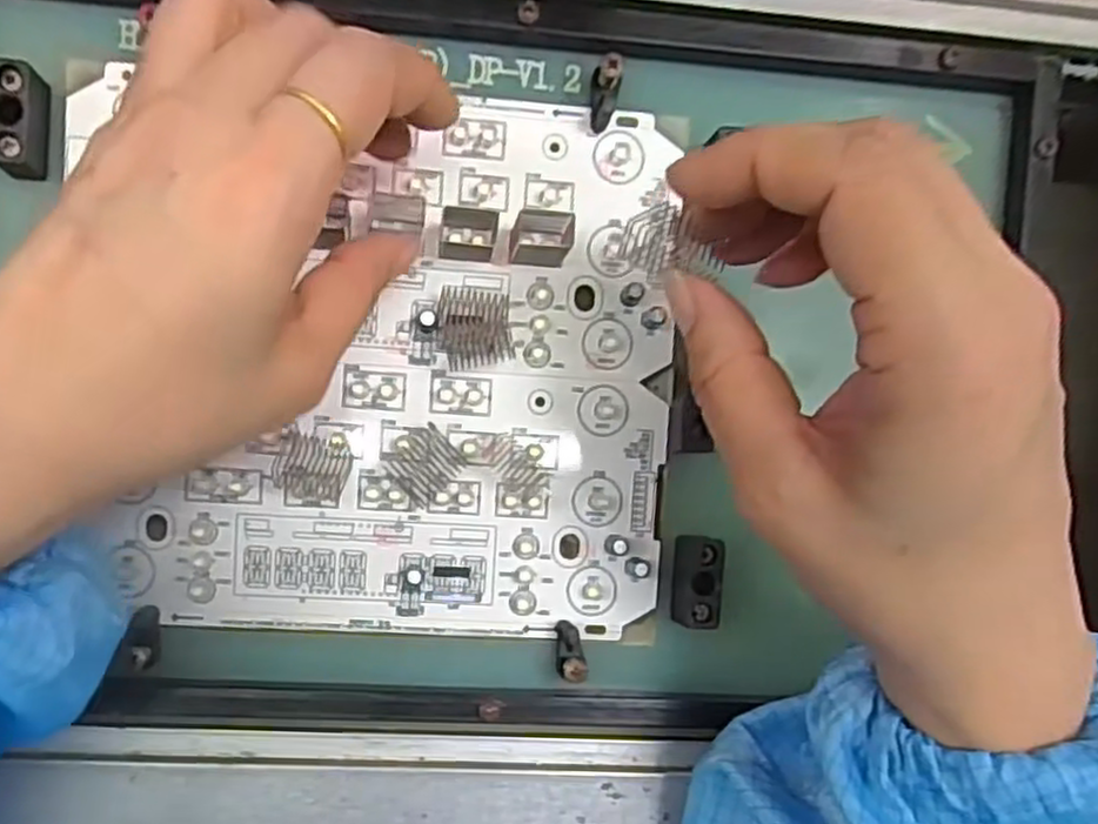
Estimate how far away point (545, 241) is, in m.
0.275
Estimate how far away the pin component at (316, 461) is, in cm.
27.5
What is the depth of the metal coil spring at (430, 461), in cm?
27.8
